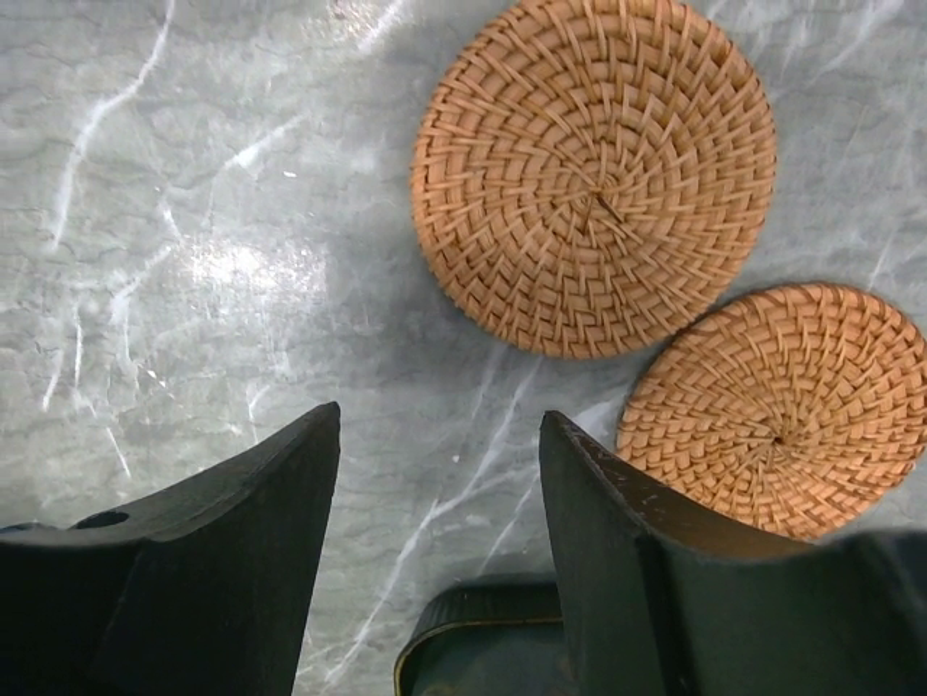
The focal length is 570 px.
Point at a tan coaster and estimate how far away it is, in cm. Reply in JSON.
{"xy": [594, 167], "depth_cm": 15.0}
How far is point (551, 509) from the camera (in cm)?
12.9
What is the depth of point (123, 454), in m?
0.191
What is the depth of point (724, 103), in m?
0.145
